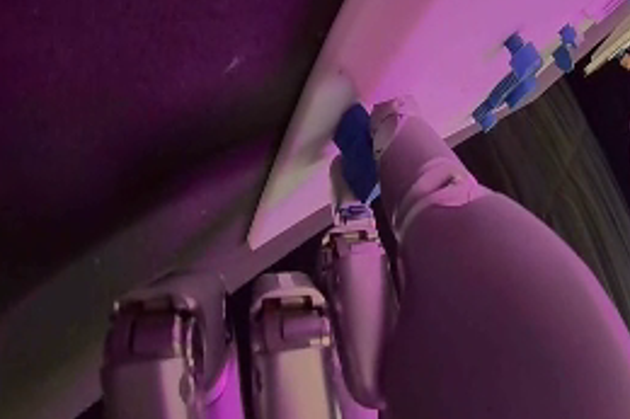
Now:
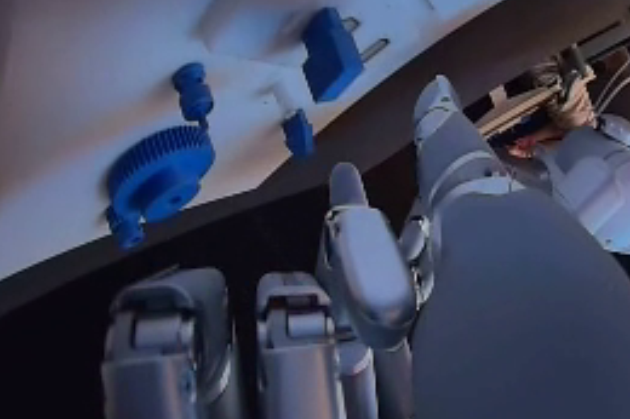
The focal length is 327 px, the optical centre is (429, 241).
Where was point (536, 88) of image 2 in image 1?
out of view
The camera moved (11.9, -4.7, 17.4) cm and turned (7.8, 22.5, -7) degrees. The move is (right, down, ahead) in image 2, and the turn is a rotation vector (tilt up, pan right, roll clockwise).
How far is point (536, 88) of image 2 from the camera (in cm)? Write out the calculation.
Same point in image 1: out of view, so can't triangulate
Depth by eye ~ 144.1 cm
